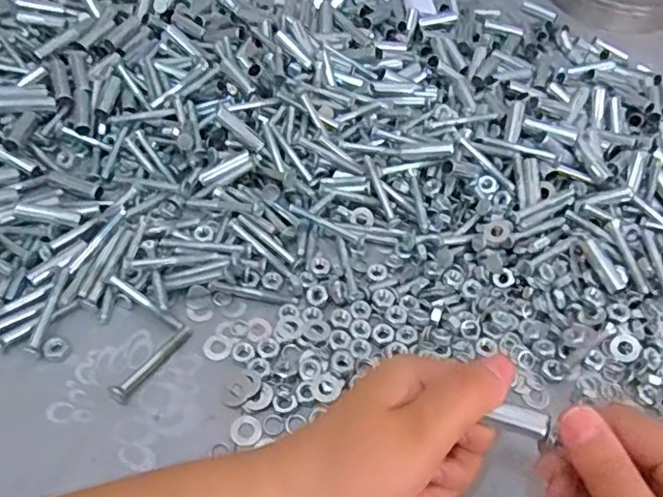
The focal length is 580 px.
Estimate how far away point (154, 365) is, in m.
0.32
